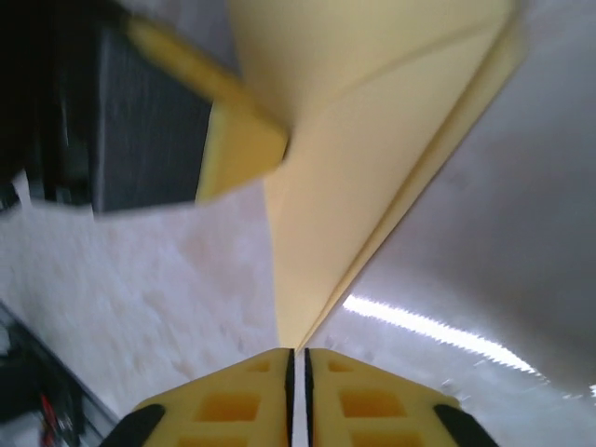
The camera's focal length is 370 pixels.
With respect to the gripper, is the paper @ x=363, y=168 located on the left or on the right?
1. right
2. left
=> 1
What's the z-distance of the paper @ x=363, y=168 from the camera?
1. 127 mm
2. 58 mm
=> 1
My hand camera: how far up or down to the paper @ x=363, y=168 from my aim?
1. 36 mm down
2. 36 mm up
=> 2
